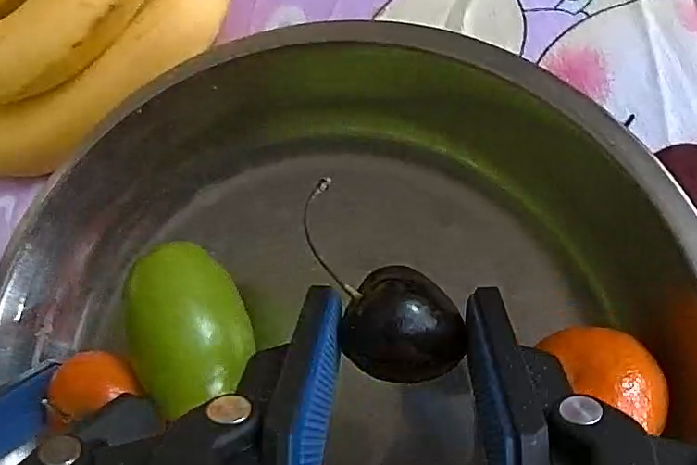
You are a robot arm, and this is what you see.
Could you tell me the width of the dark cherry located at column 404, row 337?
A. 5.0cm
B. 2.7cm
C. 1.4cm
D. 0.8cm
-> B. 2.7cm
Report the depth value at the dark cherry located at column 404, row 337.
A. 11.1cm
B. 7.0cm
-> A. 11.1cm
